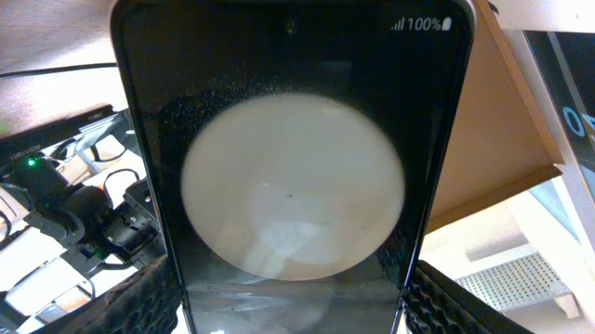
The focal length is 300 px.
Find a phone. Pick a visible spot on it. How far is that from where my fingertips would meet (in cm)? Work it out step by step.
Where the fingertips would meet: pixel (295, 274), depth ≈ 9.5 cm
Phone: pixel (292, 94), depth ≈ 6.7 cm
Forward = object depth - fingertip depth = 6.7 - 9.5 = -2.8 cm
Right of the fingertips ≈ 0.0 cm
Down from the fingertips ≈ -5.0 cm
Total distance = √(forward² + right² + down²) = √((-2.8)² + 0.0² + (-5.0)²) = 5.7 cm
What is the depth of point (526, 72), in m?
0.762
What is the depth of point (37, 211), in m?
0.404
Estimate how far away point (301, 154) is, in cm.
7.2
